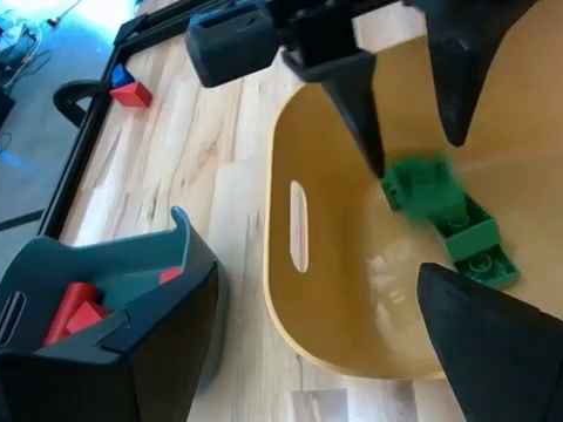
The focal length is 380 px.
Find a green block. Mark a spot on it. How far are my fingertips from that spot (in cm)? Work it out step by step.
Where the fingertips would meet: pixel (322, 280), depth ≈ 11.0 cm
Green block: pixel (467, 227), depth ≈ 24.1 cm
Forward = object depth - fingertip depth = 24.1 - 11.0 = 13.1 cm
Right of the fingertips ≈ 10.5 cm
Down from the fingertips ≈ -1.0 cm
Distance = sqrt(forward^2 + right^2 + down^2) = sqrt(13.1^2 + 10.5^2 + (-1.0)^2) = 16.8 cm
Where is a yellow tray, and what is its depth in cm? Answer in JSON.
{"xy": [556, 162], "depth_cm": 27.1}
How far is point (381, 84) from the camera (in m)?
0.251
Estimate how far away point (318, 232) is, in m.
0.252
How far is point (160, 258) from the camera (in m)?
0.355
